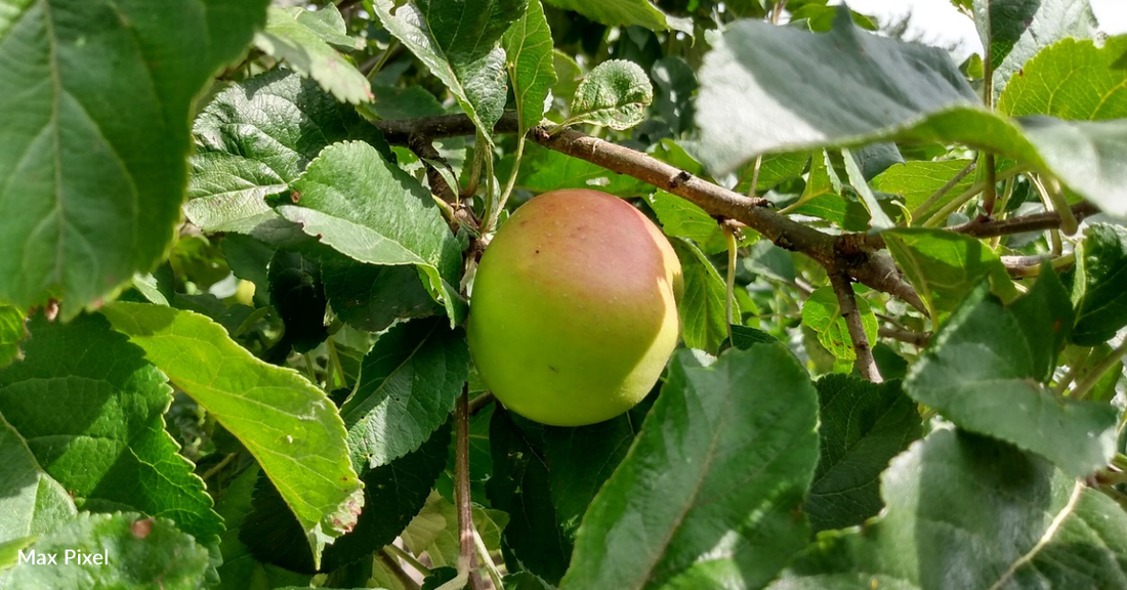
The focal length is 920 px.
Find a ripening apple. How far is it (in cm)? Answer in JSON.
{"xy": [574, 308], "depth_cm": 26.3}
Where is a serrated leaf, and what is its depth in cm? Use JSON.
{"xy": [256, 412], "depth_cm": 24.8}
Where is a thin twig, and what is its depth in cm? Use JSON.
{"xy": [856, 327], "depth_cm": 28.0}
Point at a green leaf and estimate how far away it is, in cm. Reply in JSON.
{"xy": [814, 97], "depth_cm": 19.6}
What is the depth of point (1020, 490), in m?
0.232
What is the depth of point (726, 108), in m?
0.189
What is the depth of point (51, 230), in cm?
18.2
